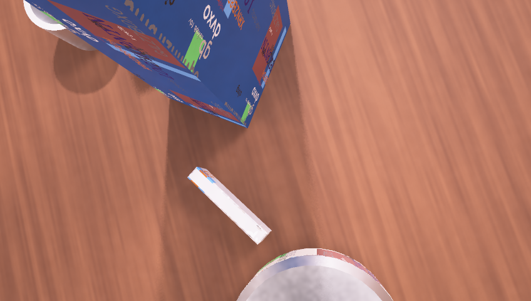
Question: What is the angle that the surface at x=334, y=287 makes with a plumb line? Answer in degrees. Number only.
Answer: 90

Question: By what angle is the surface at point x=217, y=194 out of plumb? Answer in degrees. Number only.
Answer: 90

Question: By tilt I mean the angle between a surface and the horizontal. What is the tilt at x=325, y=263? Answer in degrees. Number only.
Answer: 45

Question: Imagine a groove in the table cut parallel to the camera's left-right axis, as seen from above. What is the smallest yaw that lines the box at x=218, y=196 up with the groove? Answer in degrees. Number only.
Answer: 42

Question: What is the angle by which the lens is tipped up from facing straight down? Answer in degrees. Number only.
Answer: 10

